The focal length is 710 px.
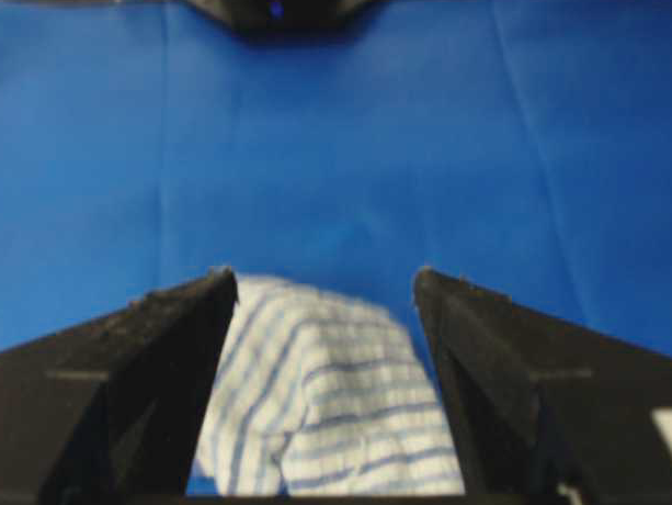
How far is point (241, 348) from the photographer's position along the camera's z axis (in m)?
0.391

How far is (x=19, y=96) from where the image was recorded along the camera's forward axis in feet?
1.901

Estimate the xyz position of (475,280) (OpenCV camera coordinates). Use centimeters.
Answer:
(9.3, 1.9, 47.6)

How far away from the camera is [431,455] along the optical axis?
378 mm

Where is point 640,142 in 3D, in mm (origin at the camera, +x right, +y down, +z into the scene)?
(234, -85, 549)

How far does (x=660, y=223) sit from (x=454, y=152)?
155mm

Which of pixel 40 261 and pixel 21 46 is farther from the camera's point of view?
pixel 21 46

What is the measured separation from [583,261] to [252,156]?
251mm

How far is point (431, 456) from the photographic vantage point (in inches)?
14.88

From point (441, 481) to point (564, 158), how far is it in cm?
27.9

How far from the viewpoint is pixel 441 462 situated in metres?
0.377

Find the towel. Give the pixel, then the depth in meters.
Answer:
[327,402], 0.362 meters

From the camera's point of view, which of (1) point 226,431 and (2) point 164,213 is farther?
(2) point 164,213

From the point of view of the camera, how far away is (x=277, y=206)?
1.681 ft

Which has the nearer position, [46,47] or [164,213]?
[164,213]

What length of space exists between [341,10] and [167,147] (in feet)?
0.653

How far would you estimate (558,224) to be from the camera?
1.653 feet

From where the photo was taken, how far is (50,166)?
536mm
